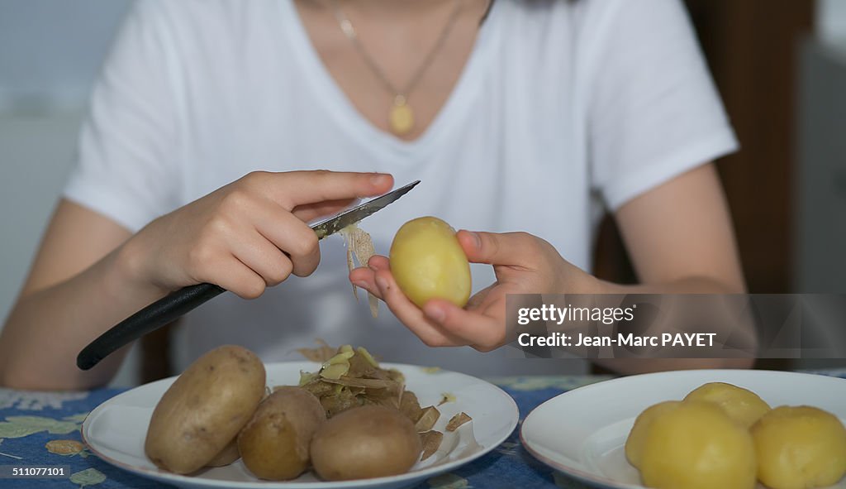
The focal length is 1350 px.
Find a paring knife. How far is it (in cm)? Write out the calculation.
Position in the image: (208, 291)
Opposite edges: (76, 360), (419, 182)
Size in pixels = sqrt((419 - 76)^2 + (360 - 182)^2) = 386 px
True size ≈ 23.1 cm
Distance from the camera = focal length * true size / size in pixels = 1350 * 23.1 / 386 = 80.8 cm
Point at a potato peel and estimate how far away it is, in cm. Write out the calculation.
Position in the image: (361, 256)
Opposite edges: (353, 224), (374, 317)
Size in pixels = sqrt((374 - 353)^2 + (317 - 224)^2) = 95 px
True size ≈ 5.8 cm
Distance from the camera = focal length * true size / size in pixels = 1350 * 5.8 / 95 = 82.4 cm
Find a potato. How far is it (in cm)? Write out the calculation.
Position in the image: (205, 409)
Opposite edges: (155, 463), (254, 353)
Size in pixels = sqrt((254 - 155)^2 + (463 - 353)^2) = 148 px
True size ≈ 7.6 cm
Distance from the camera = focal length * true size / size in pixels = 1350 * 7.6 / 148 = 69.3 cm
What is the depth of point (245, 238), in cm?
80.6
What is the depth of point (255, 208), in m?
0.802
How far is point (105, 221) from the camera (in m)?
1.095
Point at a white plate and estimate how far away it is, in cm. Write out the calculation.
Position in the image: (454, 450)
Opposite edges: (85, 440), (515, 419)
Size in pixels = sqrt((515 - 85)^2 + (440 - 419)^2) = 431 px
True size ≈ 24.0 cm
Distance from the camera = focal length * true size / size in pixels = 1350 * 24.0 / 431 = 75.2 cm
